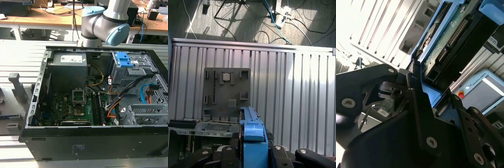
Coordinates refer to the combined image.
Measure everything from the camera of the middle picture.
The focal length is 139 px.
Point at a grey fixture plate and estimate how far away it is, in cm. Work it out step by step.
Location: (227, 90)
Edge pixels: (225, 119), (226, 68)
Size in pixels = √((226 - 225)² + (119 - 68)²) = 51 px
Physical size ≈ 22.8 cm
Depth = focal length × physical size / size in pixels = 139 × 22.8 / 51 = 62.1 cm
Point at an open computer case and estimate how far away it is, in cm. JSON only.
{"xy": [179, 139], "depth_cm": 57.9}
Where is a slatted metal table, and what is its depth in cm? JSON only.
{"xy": [298, 88], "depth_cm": 63.3}
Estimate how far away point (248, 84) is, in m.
0.619
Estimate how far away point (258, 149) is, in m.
0.114
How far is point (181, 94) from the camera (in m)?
0.620
